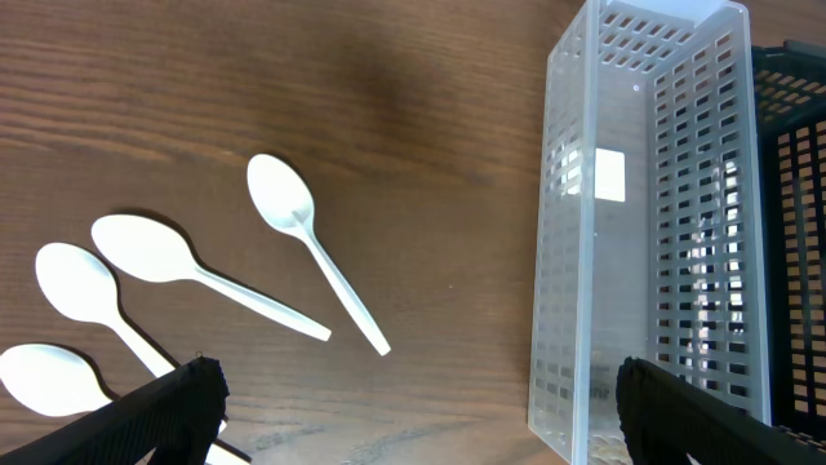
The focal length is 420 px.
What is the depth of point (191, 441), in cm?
8.4
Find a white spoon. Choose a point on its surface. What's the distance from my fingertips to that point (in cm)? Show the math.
Where the fingertips would meet: at (412, 381), depth ~ 9.5 cm
White spoon: at (138, 243), depth ~ 28.5 cm
Ahead = object depth - fingertip depth = 28.5 - 9.5 = 19.0 cm
Right of the fingertips ~ -19.0 cm
Down from the fingertips ~ -2.7 cm
Straight-line distance = sqrt(ahead**2 + right**2 + down**2) = sqrt(19.0**2 + (-19.0)**2 + (-2.7)**2) = 27.0 cm
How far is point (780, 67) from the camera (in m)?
0.33
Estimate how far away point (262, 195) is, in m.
0.30
